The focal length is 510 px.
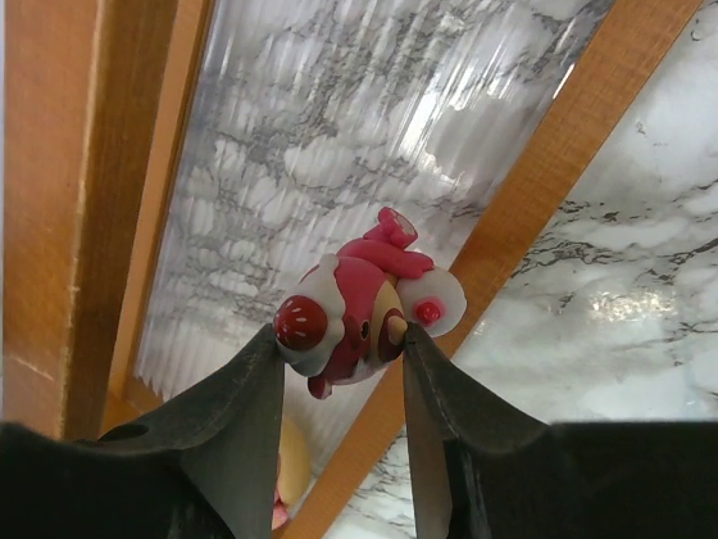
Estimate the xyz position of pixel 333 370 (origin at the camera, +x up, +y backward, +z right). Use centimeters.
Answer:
(-2.6, -13.3, -0.7)

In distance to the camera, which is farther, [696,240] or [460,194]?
[460,194]

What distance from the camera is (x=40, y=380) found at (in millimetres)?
87

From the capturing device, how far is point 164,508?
0.182ft

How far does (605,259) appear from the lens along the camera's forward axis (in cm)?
18.3

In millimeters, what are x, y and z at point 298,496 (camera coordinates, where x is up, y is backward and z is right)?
(-121, -268, -32)

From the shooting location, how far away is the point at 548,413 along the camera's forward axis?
0.701 ft

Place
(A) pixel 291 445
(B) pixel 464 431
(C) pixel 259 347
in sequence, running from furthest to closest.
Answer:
(A) pixel 291 445
(C) pixel 259 347
(B) pixel 464 431

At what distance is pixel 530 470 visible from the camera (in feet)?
0.137

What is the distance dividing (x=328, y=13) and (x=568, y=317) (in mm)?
157

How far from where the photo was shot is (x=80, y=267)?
7.2cm

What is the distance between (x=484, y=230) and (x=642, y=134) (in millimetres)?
60

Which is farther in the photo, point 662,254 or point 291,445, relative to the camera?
point 291,445

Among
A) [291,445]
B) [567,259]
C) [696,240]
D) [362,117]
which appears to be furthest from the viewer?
[291,445]

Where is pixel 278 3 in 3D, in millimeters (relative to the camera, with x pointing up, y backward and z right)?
(115, -217, -35)

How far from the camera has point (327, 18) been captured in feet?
0.685

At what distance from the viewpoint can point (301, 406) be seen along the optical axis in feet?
0.952

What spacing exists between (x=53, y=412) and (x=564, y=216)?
0.553 ft

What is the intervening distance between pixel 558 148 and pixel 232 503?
0.135m

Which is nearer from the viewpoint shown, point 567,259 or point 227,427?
point 227,427

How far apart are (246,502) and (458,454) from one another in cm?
4.8

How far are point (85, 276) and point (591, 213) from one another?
0.165 m

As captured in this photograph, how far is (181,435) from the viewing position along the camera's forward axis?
0.074m
